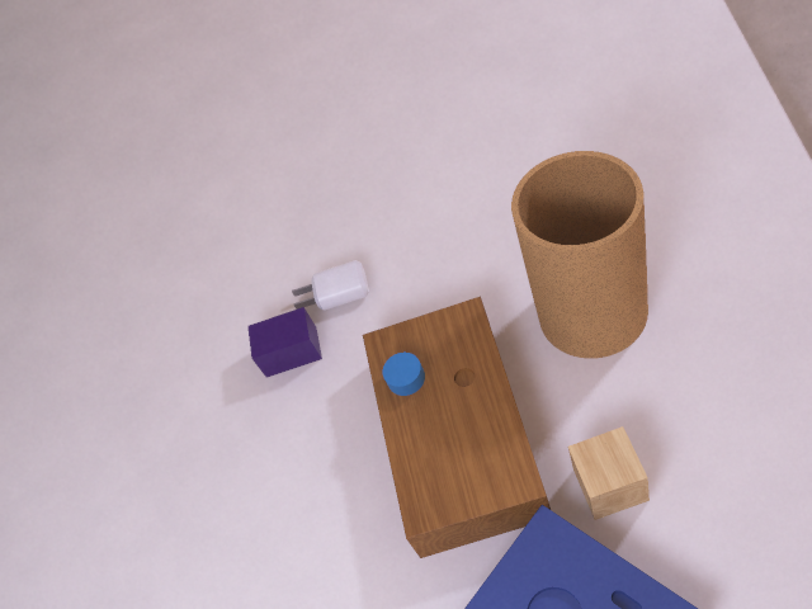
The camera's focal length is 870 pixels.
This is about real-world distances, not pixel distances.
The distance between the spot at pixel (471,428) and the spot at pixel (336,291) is 16.3cm.
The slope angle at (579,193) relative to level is 90°.
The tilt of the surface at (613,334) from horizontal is 89°.
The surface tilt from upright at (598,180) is 0°.
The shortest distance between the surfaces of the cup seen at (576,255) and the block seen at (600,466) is 6.7cm.
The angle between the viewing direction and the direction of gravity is 38°.
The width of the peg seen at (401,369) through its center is 2.5cm.
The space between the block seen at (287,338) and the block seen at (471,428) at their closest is 4.1cm.
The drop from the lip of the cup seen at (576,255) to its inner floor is 11.4cm.
